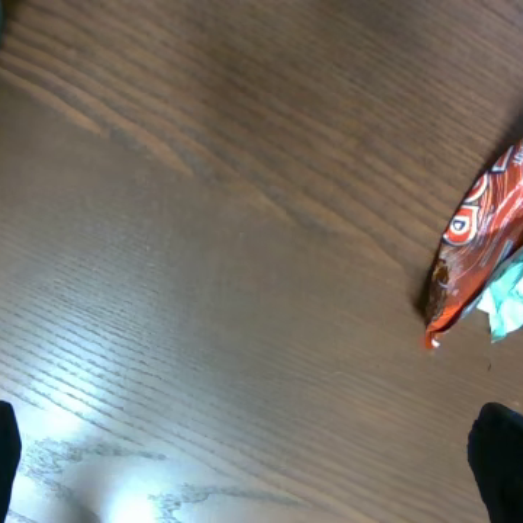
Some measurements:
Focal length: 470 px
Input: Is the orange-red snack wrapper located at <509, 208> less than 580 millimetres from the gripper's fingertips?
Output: Yes
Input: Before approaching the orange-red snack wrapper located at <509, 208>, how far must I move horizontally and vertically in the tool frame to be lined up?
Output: Right 176 millimetres and down 32 millimetres
